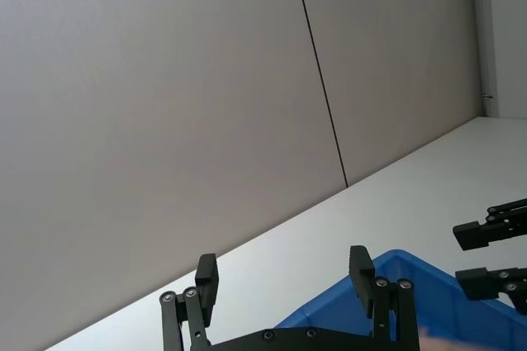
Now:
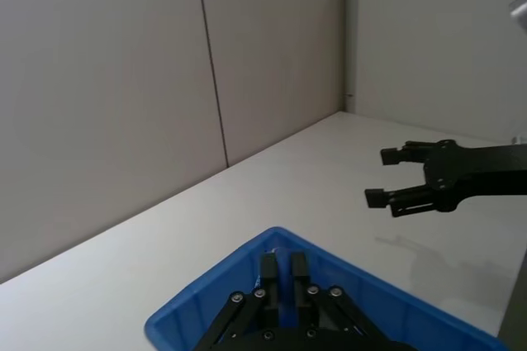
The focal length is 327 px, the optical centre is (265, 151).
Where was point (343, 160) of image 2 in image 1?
[485, 174]
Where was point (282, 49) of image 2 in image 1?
[397, 58]
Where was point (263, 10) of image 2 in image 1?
[371, 21]
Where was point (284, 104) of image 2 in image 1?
[405, 116]
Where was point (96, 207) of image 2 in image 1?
[223, 227]
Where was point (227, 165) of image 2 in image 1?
[346, 184]
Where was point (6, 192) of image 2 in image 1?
[153, 212]
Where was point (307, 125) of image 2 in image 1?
[436, 136]
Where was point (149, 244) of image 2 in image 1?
[269, 264]
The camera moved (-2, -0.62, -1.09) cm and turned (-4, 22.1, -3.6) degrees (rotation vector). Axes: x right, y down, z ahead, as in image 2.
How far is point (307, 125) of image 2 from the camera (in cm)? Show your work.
Match in image 1: (436, 136)
Lens distortion: small
Corrected for the turn = (436, 136) rotated by (4, -22.1, 3.6) degrees = (298, 122)
Shift in x = 298 − 307 = -9 px, too small to triangulate
Estimated depth ≈ 83.8 cm
